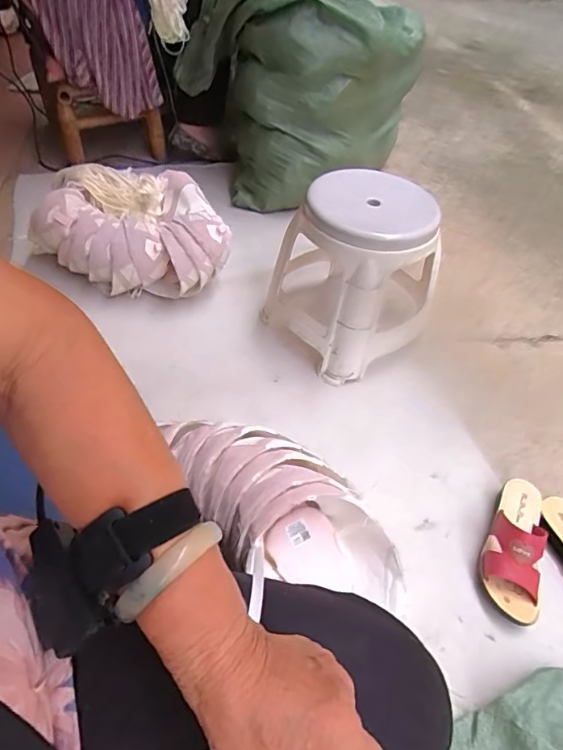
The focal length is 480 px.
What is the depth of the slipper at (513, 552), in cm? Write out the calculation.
Edge pixels: (522, 479), (505, 616)
Real size across the view: about 21.3 cm
Size in pixels = sqrt((522 - 505)^2 + (616 - 479)^2) = 138 px
Depth = focal length * real size / size in pixels = 480 * 21.3 / 138 = 74.1 cm
